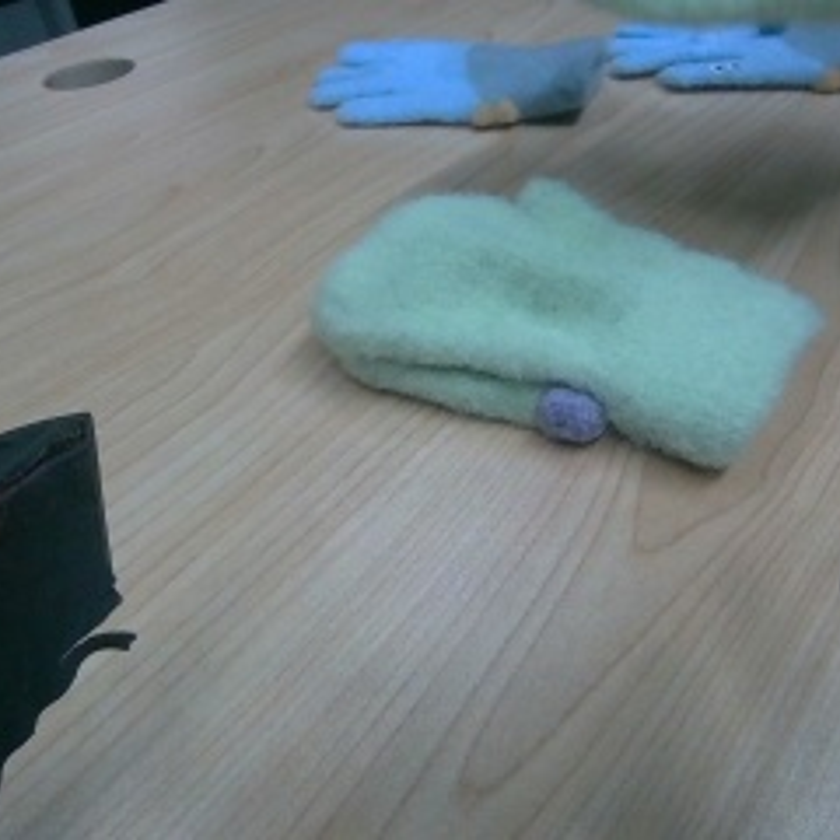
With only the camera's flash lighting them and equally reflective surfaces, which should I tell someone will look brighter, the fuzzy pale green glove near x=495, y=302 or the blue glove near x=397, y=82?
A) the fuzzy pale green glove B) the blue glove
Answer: A
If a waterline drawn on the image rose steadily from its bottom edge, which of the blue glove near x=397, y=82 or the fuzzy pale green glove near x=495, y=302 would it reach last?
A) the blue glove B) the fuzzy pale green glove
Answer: A
